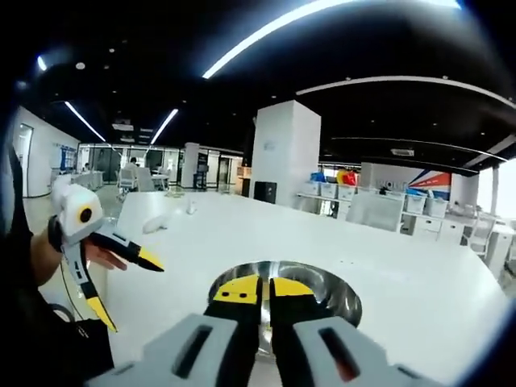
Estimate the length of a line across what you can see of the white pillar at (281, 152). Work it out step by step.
True size ~ 140.0 cm
Edges: (253, 150), (318, 155)
Size in pixels = sqrt((318 - 253)**2 + (155 - 150)**2) = 65 px
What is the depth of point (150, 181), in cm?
201.0
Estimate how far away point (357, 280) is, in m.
0.36
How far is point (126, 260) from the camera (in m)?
0.19
